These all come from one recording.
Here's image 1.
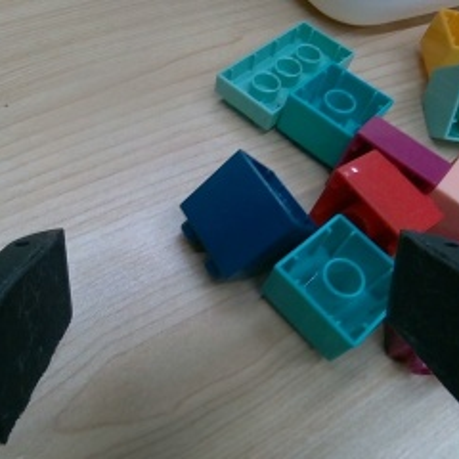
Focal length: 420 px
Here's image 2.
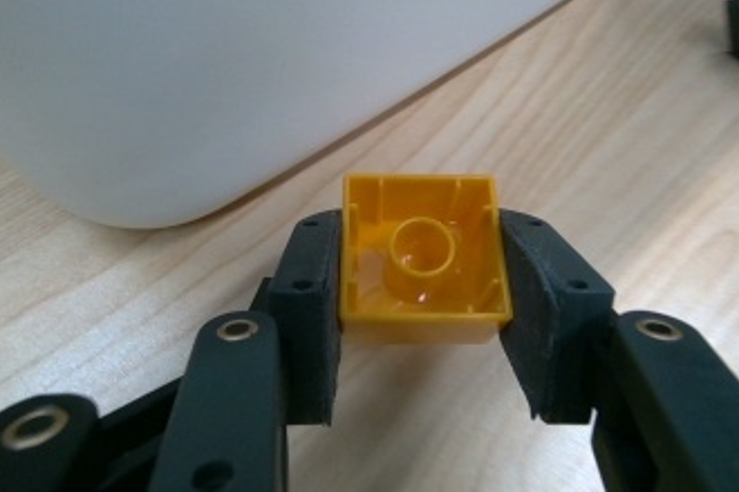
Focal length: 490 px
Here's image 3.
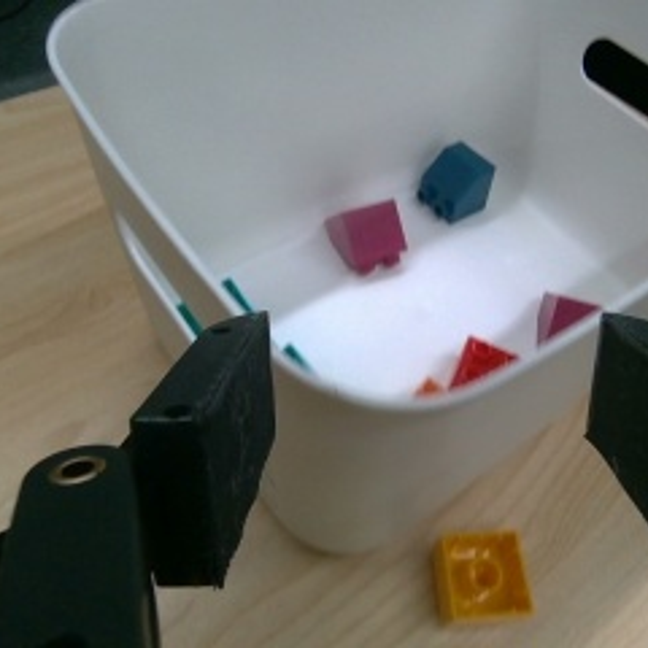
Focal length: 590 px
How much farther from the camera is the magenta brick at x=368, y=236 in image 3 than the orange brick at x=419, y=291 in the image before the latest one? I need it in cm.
21.3 cm.
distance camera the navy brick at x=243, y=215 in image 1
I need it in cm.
~13.1 cm.
